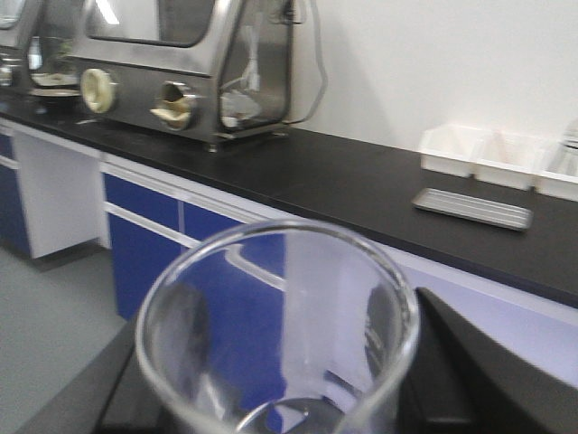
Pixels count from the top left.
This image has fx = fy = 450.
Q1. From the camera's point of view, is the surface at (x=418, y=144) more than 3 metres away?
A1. Nope

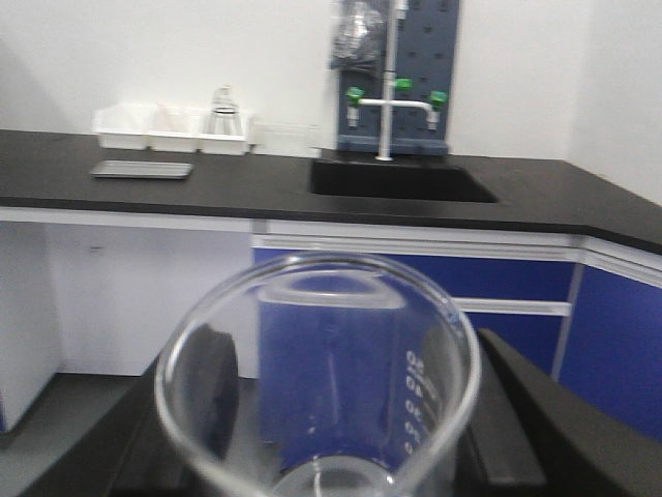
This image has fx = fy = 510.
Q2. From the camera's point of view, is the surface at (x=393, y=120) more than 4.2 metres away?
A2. Nope

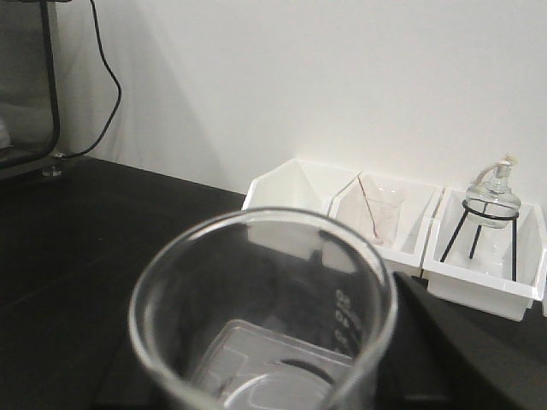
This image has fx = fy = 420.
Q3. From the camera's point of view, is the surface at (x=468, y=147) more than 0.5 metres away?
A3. Yep

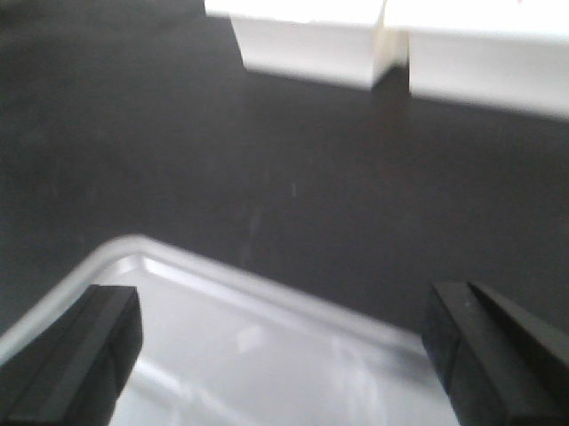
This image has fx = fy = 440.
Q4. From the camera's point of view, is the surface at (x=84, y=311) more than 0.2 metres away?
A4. Nope

